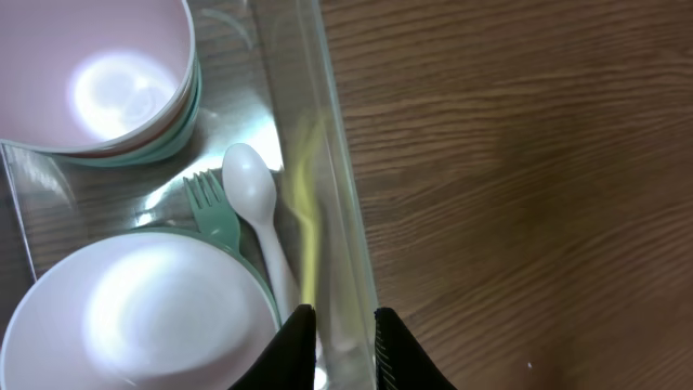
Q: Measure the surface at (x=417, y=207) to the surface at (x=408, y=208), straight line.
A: 0.8 centimetres
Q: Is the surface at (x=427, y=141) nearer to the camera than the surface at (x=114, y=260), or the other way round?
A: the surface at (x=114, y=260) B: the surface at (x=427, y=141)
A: A
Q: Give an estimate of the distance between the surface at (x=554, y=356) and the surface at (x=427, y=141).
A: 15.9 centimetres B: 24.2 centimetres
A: B
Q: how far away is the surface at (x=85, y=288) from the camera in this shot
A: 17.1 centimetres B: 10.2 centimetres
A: A
